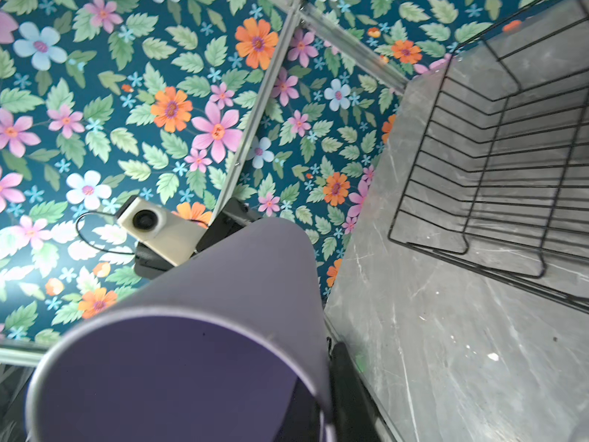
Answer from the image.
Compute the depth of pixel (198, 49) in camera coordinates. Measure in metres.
I'd estimate 0.672 metres.
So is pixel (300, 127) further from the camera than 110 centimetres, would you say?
no
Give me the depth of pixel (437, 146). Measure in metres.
That's 0.521 metres.
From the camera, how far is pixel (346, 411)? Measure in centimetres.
About 6.2 centimetres from the camera.
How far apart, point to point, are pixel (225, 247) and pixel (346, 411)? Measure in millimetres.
Estimated: 76 millimetres.
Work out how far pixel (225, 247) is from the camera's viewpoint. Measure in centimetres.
About 11.5 centimetres.
